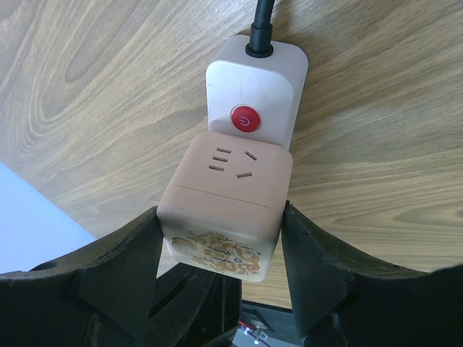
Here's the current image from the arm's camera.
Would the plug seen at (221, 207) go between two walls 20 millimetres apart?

no

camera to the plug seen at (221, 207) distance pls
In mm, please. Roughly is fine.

129

